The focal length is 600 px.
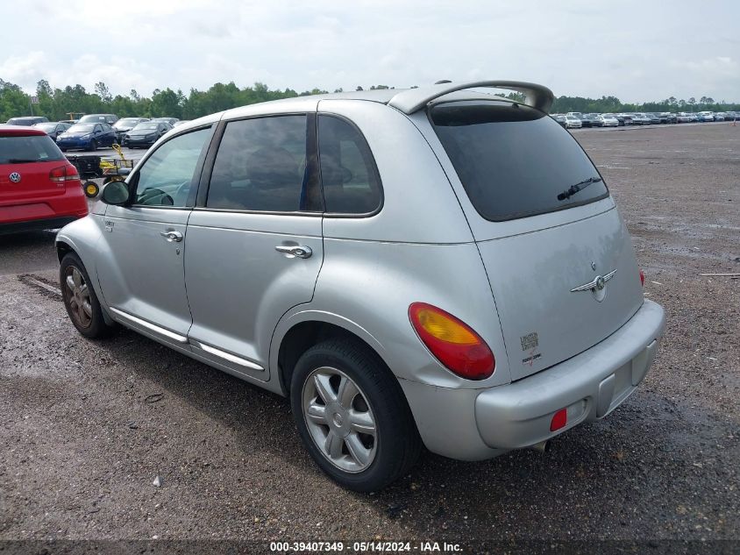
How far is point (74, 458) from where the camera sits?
3234 mm

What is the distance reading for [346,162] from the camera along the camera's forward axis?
9.23ft

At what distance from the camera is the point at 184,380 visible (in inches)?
164

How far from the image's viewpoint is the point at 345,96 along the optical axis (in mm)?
3043

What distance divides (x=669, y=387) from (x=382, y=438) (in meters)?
2.23

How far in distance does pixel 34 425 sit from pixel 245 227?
1855 millimetres

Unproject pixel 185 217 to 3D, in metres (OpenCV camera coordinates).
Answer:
(-1.10, -0.36, 3.54)

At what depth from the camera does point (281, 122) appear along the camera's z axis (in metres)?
3.19

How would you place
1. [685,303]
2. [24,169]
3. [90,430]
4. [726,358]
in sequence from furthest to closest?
[24,169]
[685,303]
[726,358]
[90,430]

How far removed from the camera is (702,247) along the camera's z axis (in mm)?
7509

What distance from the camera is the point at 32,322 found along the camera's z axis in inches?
212

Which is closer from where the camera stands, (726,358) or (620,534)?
(620,534)

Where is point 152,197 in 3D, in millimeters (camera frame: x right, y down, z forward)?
(-1441, -530, 3966)

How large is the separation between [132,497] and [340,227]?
165 cm

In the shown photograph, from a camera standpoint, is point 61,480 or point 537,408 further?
point 61,480

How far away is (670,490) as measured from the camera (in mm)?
2816

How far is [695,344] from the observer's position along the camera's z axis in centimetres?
447

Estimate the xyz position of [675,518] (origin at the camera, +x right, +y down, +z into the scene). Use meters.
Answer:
(1.34, 1.06, 2.62)

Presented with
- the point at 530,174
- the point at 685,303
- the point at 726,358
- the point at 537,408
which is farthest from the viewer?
the point at 685,303

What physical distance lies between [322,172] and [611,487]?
2.06 m

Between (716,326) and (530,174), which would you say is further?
(716,326)

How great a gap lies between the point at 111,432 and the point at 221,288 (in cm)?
112

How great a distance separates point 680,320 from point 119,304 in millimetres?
4402
